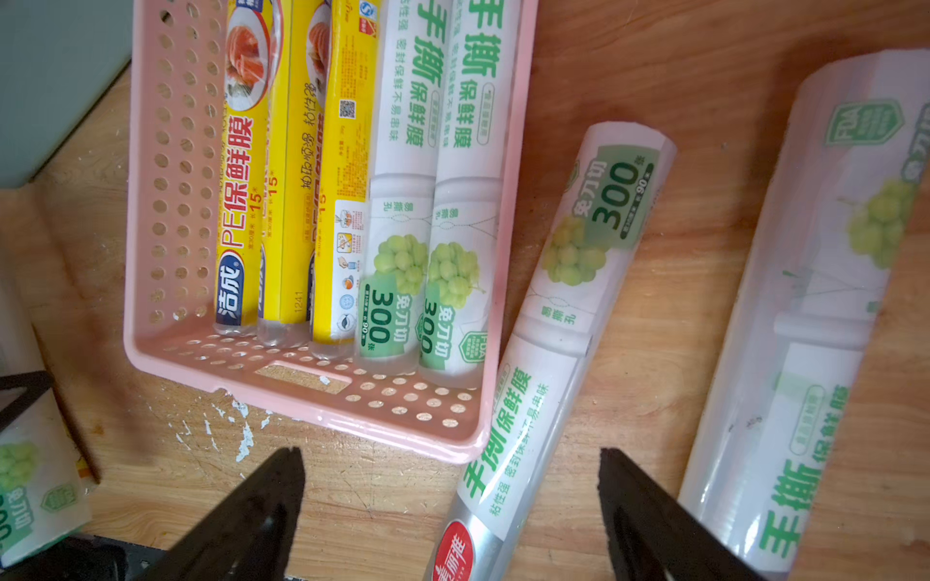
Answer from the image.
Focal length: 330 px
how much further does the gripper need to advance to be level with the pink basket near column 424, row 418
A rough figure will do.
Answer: 7 centimetres.
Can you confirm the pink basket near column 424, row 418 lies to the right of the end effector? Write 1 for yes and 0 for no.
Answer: 0
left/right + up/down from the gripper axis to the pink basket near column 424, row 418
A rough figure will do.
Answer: Left by 2 centimetres and down by 6 centimetres.
